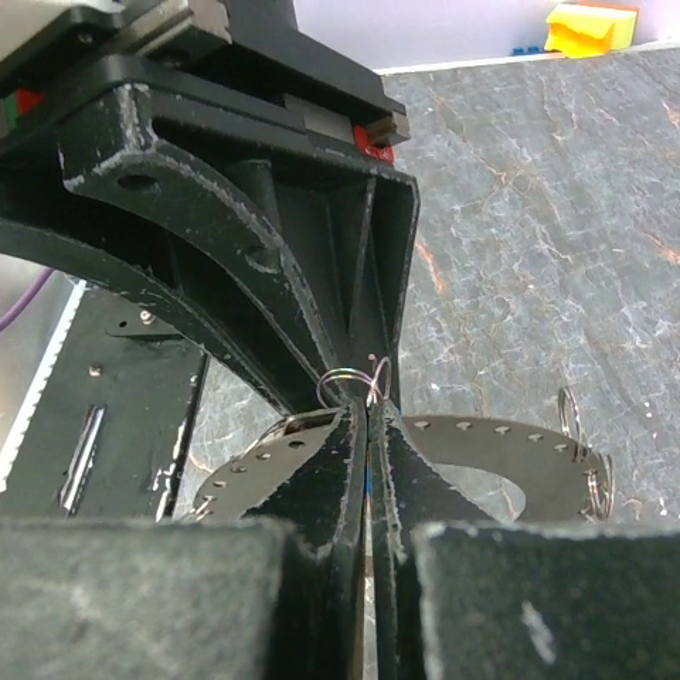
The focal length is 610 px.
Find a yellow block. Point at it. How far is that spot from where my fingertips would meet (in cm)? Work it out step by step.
Where the fingertips would meet: at (368, 411), depth ≈ 15.0 cm
Yellow block: at (592, 29), depth ≈ 60.7 cm
Ahead = object depth − fingertip depth = 60.7 − 15.0 = 45.7 cm
Right of the fingertips ≈ 21.9 cm
Down from the fingertips ≈ -32.9 cm
Total distance = √(ahead² + right² + down²) = √(45.7² + 21.9² + (-32.9)²) = 60.4 cm
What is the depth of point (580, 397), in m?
0.38
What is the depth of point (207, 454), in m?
0.40
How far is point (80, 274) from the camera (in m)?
0.15
